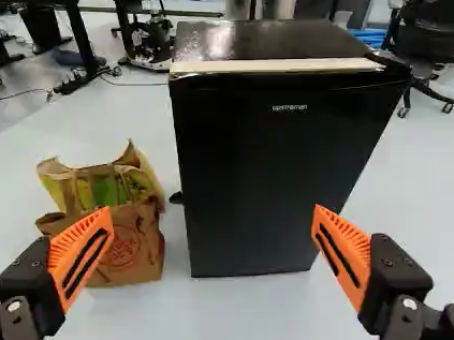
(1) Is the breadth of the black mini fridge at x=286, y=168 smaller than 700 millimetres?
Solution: Yes
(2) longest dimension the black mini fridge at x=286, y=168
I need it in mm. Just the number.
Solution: 862
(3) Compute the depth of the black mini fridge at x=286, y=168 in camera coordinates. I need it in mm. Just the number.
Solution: 616
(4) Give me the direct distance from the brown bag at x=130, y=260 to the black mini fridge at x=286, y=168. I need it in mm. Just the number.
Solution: 648
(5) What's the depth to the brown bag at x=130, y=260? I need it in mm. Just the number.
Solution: 911
